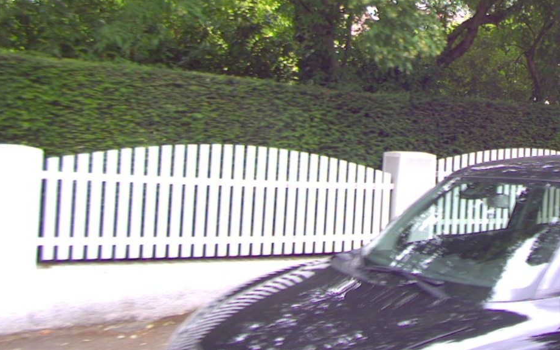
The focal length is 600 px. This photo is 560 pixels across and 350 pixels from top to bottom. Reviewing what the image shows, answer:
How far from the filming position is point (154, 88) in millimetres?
5560

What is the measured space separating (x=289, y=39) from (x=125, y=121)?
420cm

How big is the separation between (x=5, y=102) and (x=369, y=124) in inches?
130

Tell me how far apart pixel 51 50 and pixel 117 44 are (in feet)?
2.81

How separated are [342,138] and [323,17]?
1941 millimetres

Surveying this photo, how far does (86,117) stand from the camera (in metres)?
5.43

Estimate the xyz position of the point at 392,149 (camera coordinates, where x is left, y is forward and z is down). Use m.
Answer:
(-1.24, 6.47, -0.27)

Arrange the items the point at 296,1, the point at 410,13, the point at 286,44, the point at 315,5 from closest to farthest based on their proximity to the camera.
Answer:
the point at 410,13 < the point at 296,1 < the point at 315,5 < the point at 286,44

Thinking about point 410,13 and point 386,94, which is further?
point 386,94

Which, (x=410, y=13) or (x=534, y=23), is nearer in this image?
(x=410, y=13)

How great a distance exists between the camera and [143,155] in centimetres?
552

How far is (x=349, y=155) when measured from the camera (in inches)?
248

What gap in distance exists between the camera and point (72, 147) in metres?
5.43

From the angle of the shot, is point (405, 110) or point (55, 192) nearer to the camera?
point (55, 192)

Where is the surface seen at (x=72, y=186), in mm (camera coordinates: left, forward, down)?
(1571, 5052, 73)

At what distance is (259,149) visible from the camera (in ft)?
19.0

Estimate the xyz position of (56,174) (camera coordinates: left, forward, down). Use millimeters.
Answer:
(1797, 5359, -15)

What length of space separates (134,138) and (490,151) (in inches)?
147

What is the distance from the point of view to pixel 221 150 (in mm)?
5402

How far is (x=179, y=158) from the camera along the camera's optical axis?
5639 millimetres

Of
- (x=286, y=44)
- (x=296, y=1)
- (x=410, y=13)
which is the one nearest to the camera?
(x=410, y=13)

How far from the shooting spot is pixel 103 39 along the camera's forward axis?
19.6ft

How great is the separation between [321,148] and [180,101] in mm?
1480
